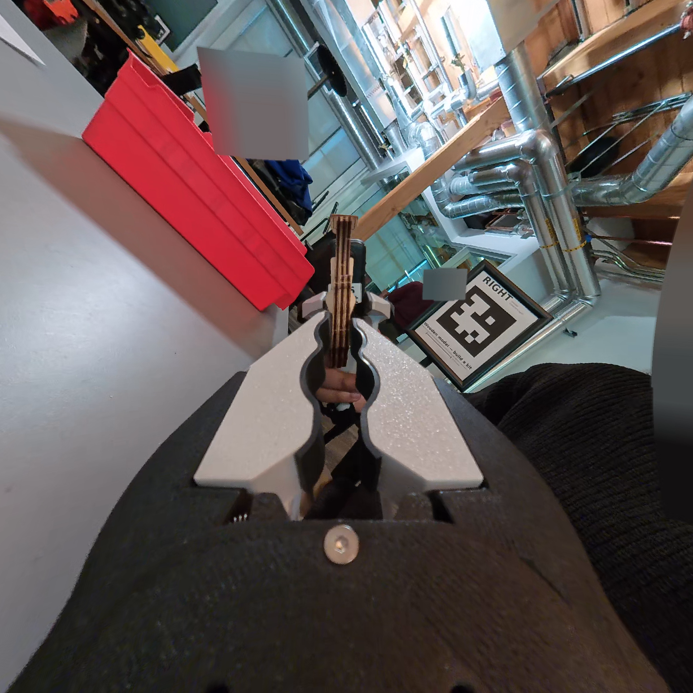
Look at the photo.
closer to camera: pixel (178, 415) or pixel (29, 449)?
Pixel (29, 449).
Are the camera and pixel (359, 40) separated by more than 580 cm? Write 1 for yes and 0 for no.
0
Find the distance between pixel (231, 618) and the camera.
Approx. 4.2 cm.
I'm wondering how far pixel (359, 40) is from pixel (284, 378).
Approx. 528.2 cm.
How long would a straight line from pixel (231, 618) to pixel (309, 9) be?
Approx. 611.8 cm.
Work out whether pixel (284, 378) or pixel (280, 295) is the more distant one.
Pixel (280, 295).
How much distance separates the camera from pixel (309, 9)?
Approx. 398.5 cm.
